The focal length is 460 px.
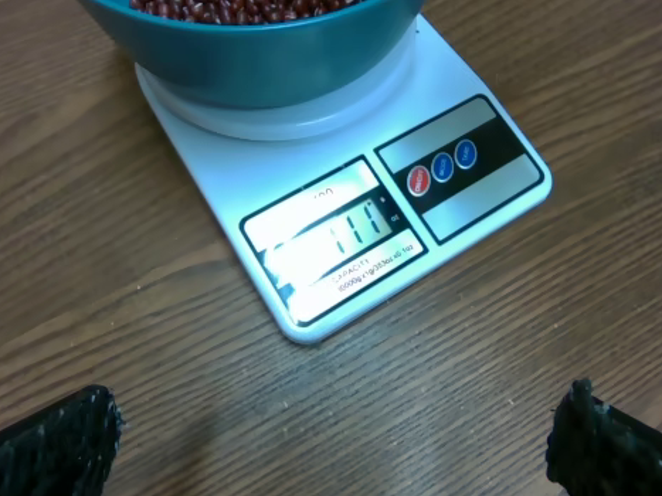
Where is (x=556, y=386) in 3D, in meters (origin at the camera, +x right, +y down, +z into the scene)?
(0.101, 0.062, 0.201)

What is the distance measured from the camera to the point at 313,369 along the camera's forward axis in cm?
20.3

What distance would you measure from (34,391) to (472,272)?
20.3 centimetres

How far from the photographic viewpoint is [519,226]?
0.23 m

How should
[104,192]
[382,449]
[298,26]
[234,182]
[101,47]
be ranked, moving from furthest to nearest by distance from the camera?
1. [101,47]
2. [104,192]
3. [234,182]
4. [382,449]
5. [298,26]

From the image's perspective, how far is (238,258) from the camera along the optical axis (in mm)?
222

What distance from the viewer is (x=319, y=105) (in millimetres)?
207

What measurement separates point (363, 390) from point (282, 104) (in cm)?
12.7

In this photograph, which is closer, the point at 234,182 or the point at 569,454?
the point at 569,454

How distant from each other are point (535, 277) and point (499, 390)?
5.8 centimetres

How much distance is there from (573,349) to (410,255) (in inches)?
3.42

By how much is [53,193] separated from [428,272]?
0.19m

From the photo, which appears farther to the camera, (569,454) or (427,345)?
(427,345)

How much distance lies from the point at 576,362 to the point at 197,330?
0.564 ft

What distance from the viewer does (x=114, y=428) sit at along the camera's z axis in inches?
3.80

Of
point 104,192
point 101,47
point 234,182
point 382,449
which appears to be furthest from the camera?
point 101,47

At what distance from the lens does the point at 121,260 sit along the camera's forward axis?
22.1 centimetres

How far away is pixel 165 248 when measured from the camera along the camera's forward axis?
0.22 meters

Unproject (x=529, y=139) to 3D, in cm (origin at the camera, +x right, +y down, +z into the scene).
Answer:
(10.9, -6.0, 24.9)

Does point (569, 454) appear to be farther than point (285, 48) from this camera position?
No

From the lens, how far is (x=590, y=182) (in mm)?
240

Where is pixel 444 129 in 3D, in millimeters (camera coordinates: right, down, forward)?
(56, -58, 225)

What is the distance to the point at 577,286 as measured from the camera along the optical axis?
21.8 cm
